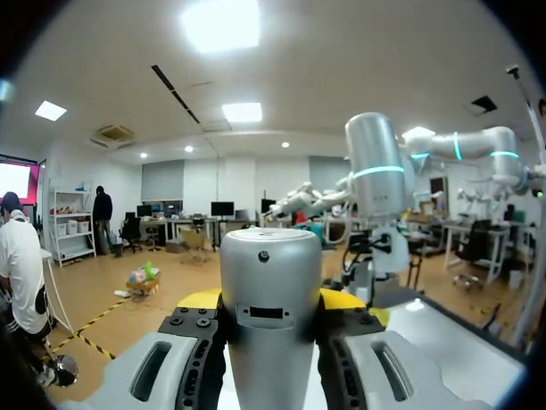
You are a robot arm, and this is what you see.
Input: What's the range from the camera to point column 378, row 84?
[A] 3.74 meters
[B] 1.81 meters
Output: B
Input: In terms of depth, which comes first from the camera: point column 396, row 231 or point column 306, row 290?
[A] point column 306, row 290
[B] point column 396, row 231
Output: A
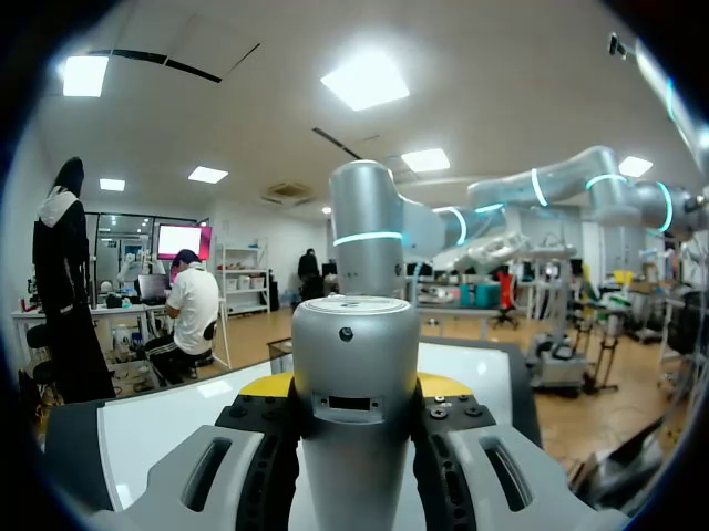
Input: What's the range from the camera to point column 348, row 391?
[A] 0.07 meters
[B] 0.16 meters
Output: A
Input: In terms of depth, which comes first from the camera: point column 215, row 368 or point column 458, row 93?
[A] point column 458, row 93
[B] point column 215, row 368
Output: A
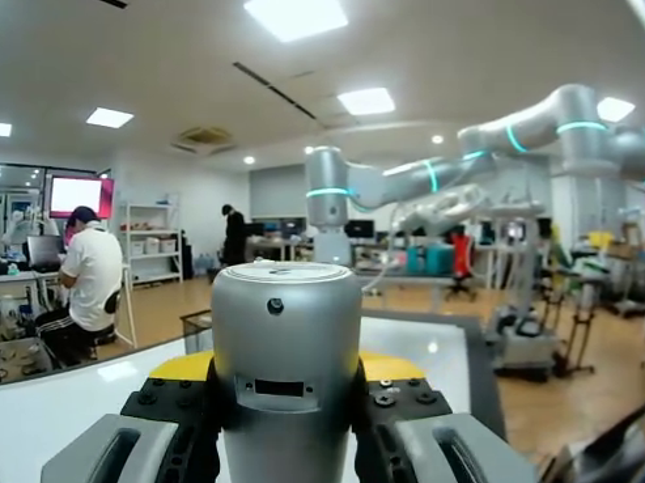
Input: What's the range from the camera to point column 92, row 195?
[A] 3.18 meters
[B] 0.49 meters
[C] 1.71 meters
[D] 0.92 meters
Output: C
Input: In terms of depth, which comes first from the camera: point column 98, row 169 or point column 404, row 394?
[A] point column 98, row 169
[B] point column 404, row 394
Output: B
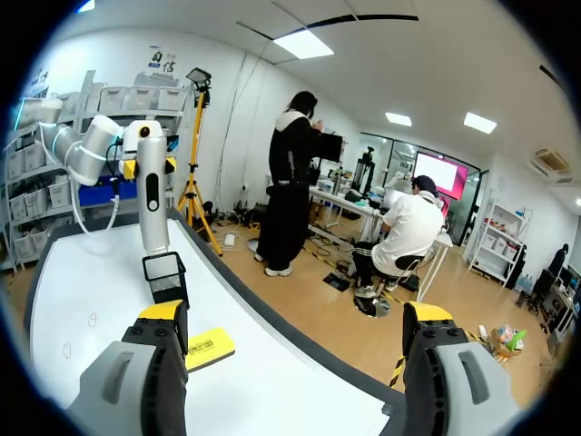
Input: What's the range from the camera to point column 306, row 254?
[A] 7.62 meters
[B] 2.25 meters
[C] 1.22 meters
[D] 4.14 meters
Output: B
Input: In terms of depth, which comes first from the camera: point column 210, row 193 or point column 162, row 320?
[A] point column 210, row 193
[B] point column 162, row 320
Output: B
